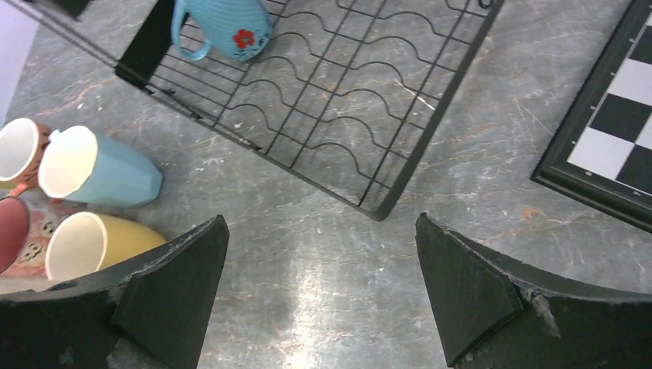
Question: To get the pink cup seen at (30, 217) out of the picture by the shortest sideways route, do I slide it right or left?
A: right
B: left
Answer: B

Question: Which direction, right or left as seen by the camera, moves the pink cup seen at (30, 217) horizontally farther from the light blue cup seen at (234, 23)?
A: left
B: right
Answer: A

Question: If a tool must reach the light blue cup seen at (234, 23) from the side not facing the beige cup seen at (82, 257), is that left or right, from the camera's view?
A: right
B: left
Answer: A

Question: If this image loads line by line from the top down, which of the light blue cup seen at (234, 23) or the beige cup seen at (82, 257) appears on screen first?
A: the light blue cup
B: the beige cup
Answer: A

